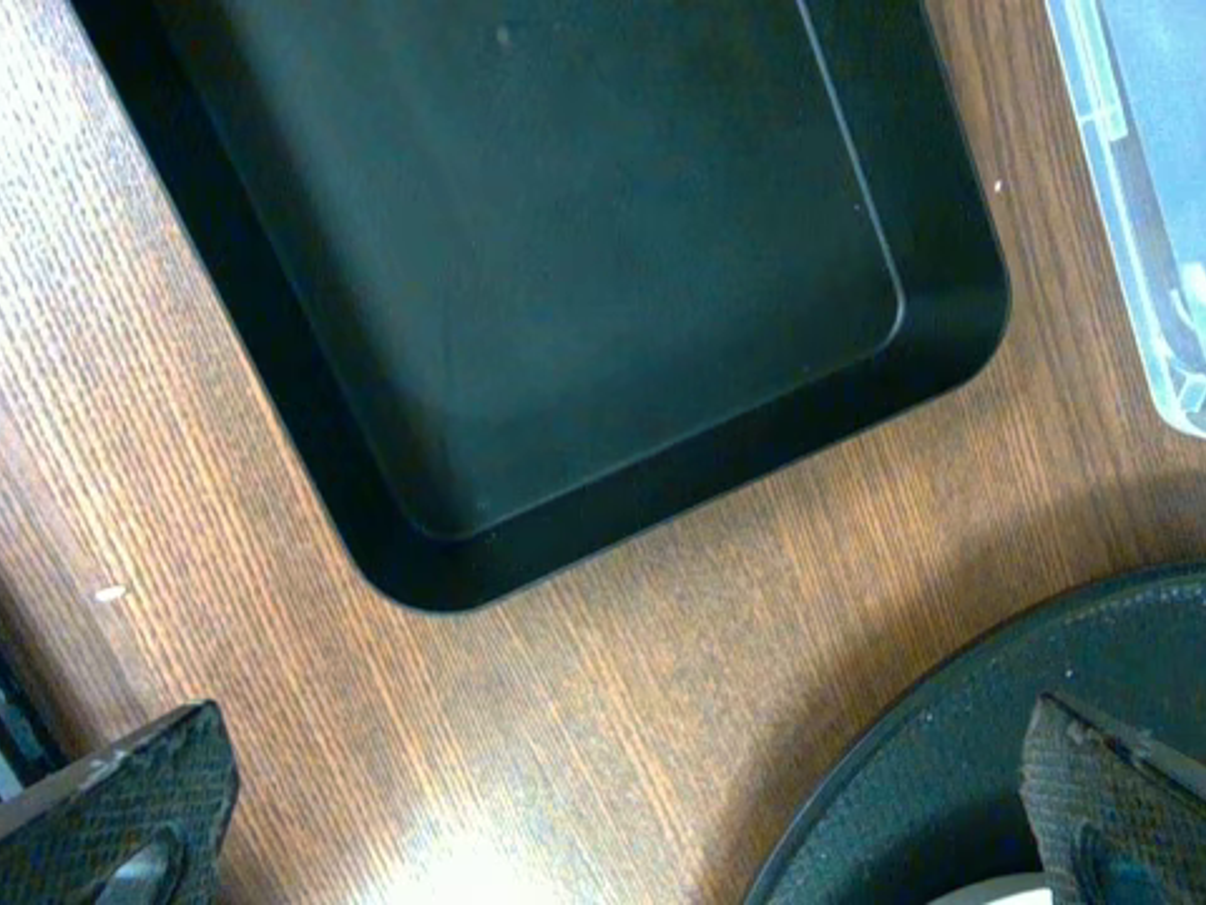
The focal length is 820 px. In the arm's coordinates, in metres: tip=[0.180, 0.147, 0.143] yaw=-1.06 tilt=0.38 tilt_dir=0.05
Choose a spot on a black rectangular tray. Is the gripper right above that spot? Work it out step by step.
Black rectangular tray: pixel (591, 224)
Where the gripper would land: (547, 511)
Error right in the image ~ 0.014 m
Error up in the image ~ 0.084 m
Image right, in the arm's axes = (cos(yaw), sin(yaw)) = (cos(-1.06), sin(-1.06)) = (0.489, -0.872)
Image up, in the arm's axes = (-sin(yaw), cos(yaw)) = (0.872, 0.489)
Move = error right * image right + error up * image up = 0.014 * (0.489, -0.872) + 0.084 * (0.872, 0.489) = (0.080, 0.029) m
New position = tip + move = (0.180, 0.147) + (0.080, 0.029) = (0.260, 0.176) m
Length of the move = sqrt(0.080**2 + 0.029**2) = 0.085 m
Lined up (within 0.02 m)? 0.085 >= 0.02, so no
